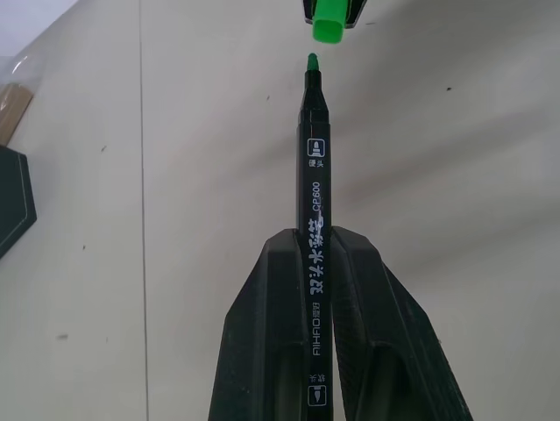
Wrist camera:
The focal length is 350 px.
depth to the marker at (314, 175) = 9.7 centimetres.
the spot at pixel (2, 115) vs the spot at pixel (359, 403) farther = The spot at pixel (2, 115).
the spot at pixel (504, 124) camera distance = 16.1 centimetres.
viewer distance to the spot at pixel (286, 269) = 7.3 centimetres.
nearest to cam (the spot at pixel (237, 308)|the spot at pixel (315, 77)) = The spot at pixel (237, 308).
